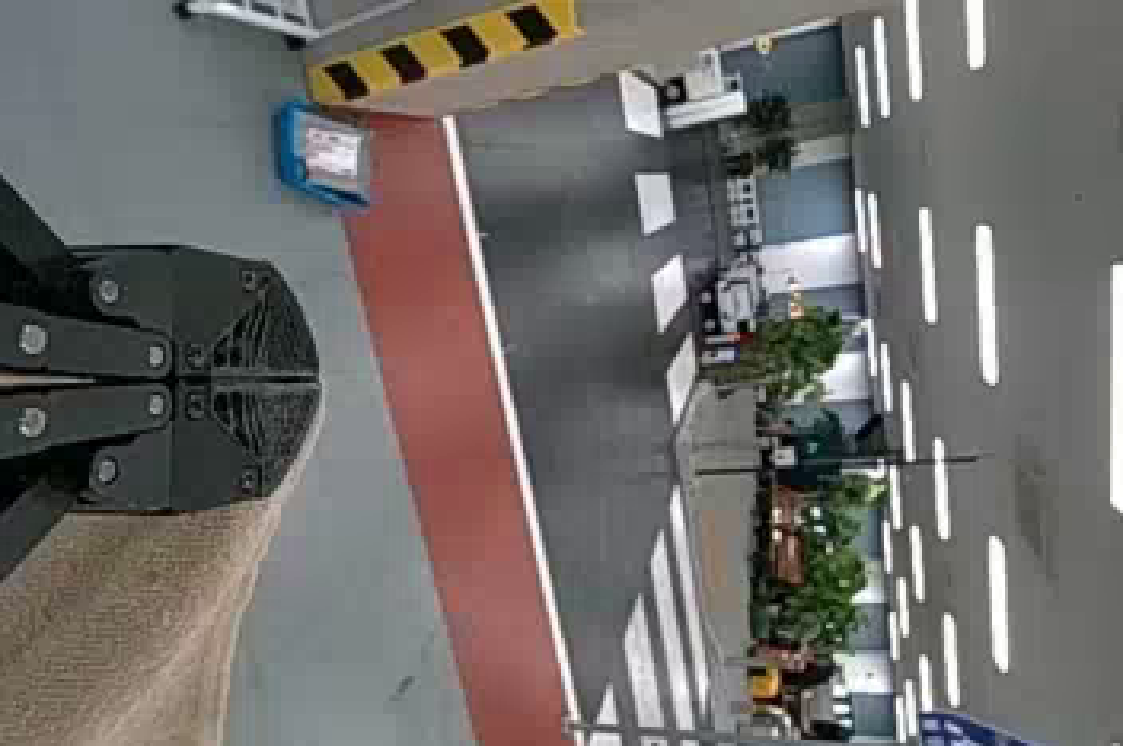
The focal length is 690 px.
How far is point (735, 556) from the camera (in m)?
9.16
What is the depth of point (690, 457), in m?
6.86
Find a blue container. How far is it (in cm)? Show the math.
Pixel: (295, 154)
Endpoints: (279, 153), (365, 153)
Size in pixels = 365 - 279 = 86 px
Actual size ≈ 22.8 cm
Distance = focal length * actual size / size in pixels = 690 * 22.8 / 86 = 182.9 cm
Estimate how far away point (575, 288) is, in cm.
421.3
